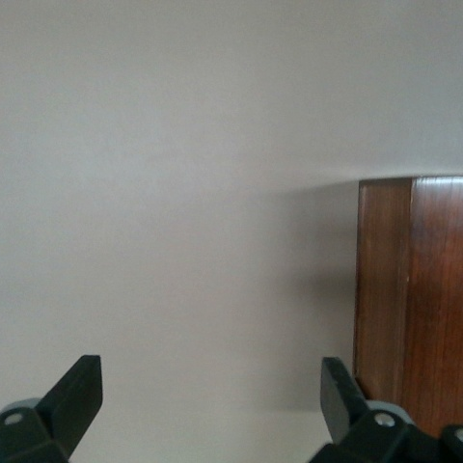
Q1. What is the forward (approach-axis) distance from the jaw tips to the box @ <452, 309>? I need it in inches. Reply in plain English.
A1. It's 9.8 inches.

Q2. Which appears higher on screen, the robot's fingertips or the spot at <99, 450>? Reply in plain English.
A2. The robot's fingertips are higher in the camera image.

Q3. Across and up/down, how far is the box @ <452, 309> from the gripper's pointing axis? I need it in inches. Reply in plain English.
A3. Move 10.0 inches to the right and 1.6 inches down.

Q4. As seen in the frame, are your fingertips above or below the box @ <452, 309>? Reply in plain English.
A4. The fingertips appear below the box @ <452, 309> in the frame.

